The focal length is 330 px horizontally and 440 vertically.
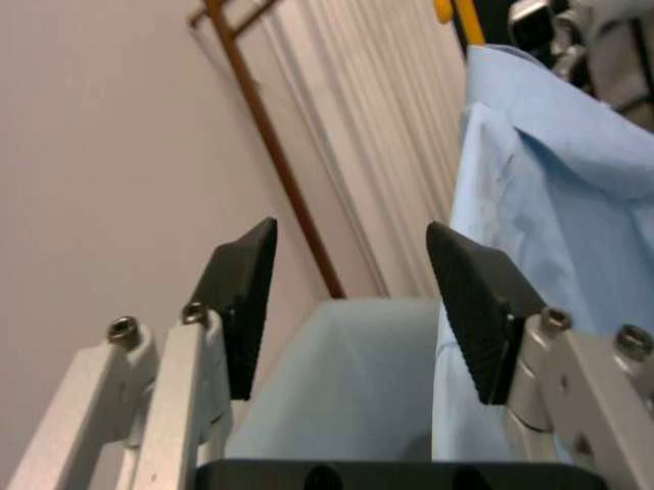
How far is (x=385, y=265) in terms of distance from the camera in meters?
1.35

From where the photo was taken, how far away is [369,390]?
0.87 metres

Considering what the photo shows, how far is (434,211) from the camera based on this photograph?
1.25m

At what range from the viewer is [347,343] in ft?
2.87

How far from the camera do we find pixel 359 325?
856 millimetres

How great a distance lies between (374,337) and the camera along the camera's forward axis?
2.751 ft

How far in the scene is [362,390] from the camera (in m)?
0.86
